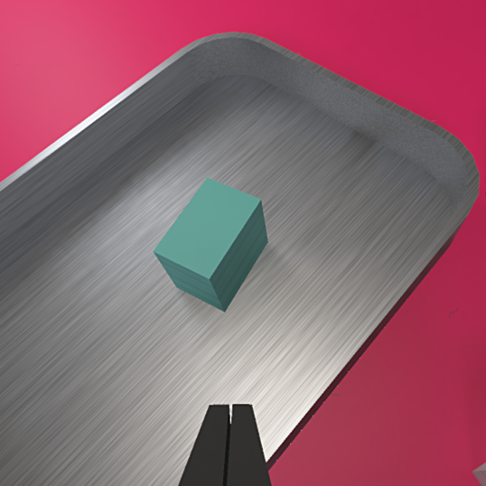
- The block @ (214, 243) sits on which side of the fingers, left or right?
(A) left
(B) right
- (A)
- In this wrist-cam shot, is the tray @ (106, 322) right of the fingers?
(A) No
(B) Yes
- (A)
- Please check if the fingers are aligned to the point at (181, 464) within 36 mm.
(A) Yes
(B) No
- (B)
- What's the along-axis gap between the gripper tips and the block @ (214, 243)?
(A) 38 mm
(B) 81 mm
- (B)
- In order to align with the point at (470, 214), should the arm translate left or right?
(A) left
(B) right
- (B)
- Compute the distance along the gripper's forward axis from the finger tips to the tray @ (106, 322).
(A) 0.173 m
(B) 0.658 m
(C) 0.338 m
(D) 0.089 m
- (D)
